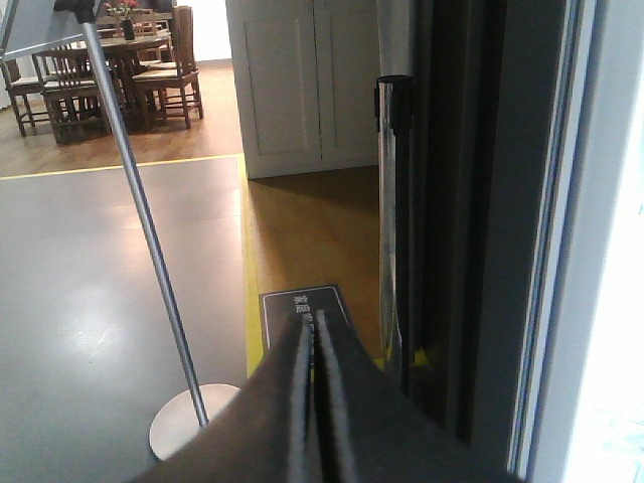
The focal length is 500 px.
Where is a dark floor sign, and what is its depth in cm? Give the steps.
Location: (300, 301)
Opposite edges: (264, 321), (342, 299)
Size in the image = sqrt((342 - 264)^2 + (321 - 299)^2) = 81 px
True size ≈ 28.8 cm
Distance = focal length * true size / size in the image = 500 * 28.8 / 81 = 177.8 cm
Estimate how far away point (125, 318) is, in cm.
177.7
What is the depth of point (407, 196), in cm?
98.7
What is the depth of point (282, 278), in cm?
194.4
